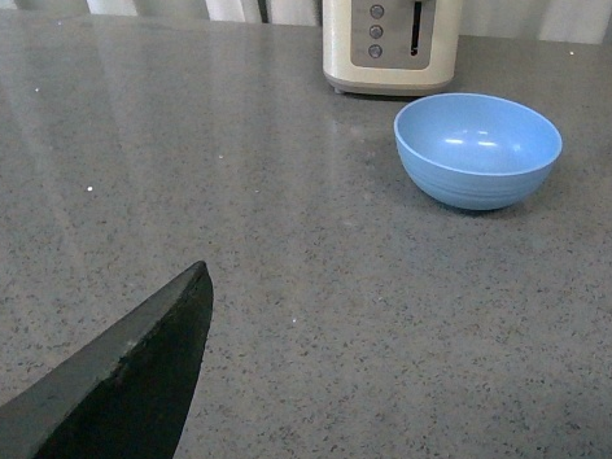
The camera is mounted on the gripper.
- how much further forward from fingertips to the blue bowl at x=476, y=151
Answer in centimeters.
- 34.5 cm ahead.
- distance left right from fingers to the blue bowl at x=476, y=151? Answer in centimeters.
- My estimate is 8.6 cm to the right.
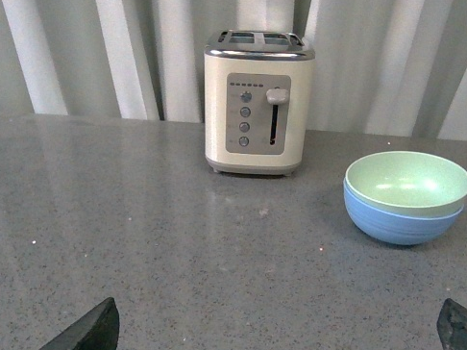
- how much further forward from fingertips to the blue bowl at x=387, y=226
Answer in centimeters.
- 28.6 cm ahead.
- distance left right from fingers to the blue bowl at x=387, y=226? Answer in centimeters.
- My estimate is 15.3 cm to the right.
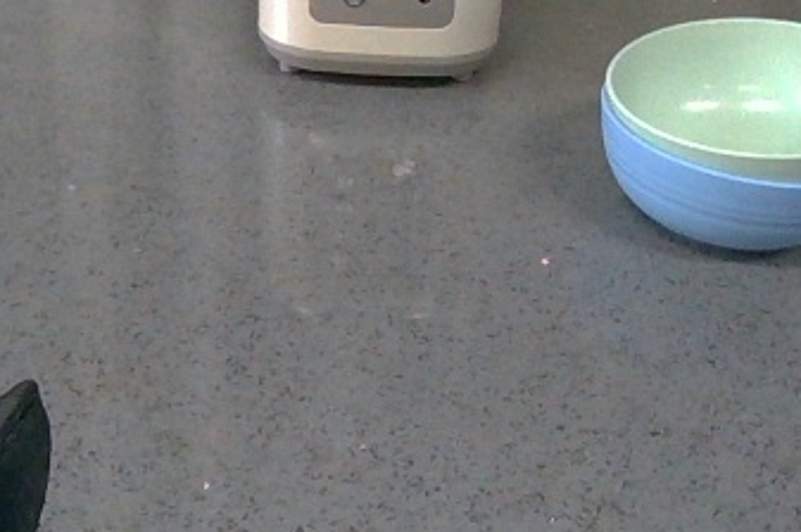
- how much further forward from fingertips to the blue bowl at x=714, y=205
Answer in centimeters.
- 28.5 cm ahead.
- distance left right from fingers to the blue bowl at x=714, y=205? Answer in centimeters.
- My estimate is 15.3 cm to the right.
